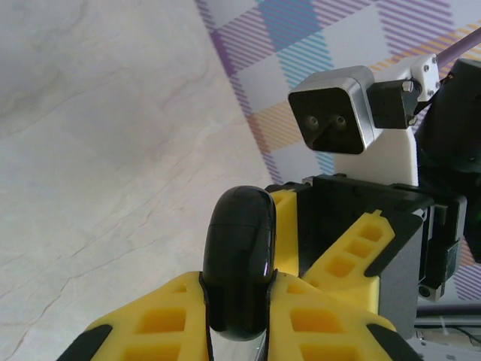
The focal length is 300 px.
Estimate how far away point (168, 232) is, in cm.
31.3
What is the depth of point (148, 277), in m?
0.28
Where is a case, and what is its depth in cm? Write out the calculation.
Pixel: (239, 232)
Endpoints: (231, 339), (246, 186)
Size in pixels = √((246 − 231)² + (339 − 186)²) = 154 px
Real size ≈ 4.5 cm
Depth = focal length × real size ÷ size in pixels = 300 × 4.5 ÷ 154 = 8.8 cm
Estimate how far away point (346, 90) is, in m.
0.14
